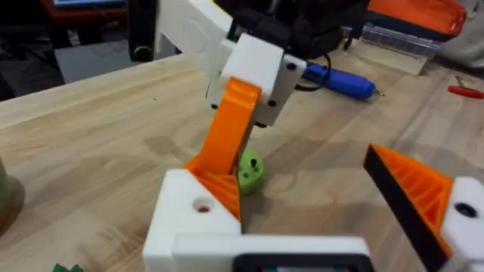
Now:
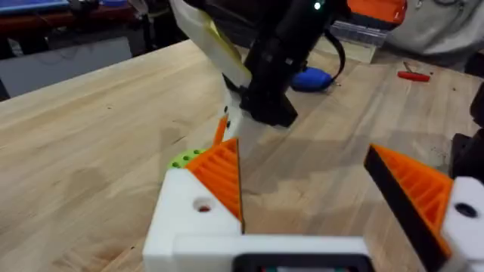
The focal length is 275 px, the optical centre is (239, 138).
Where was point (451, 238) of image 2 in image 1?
on the gripper
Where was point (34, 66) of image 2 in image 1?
[88, 55]
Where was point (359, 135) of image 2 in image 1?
[400, 148]
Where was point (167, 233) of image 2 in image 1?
on the gripper
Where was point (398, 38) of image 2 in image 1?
[453, 51]
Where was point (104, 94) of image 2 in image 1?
[151, 85]
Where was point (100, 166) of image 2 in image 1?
[144, 152]
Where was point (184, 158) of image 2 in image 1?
hidden
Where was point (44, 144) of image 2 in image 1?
[96, 127]
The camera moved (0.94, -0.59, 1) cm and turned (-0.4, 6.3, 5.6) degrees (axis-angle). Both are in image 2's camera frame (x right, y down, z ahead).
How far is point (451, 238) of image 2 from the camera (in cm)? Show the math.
In image 1: it moves with the camera, so can't triangulate
Depth ≈ 10.2 cm
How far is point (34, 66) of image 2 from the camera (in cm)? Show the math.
In image 1: (88, 55)
Lens distortion: small
With the camera's turn undone = (88, 55) rotated by (0.4, -6.3, -5.6) degrees = (37, 65)
Parallax in x = 37 − 34 = 3 px, too small to triangulate
Depth ≈ 129.2 cm
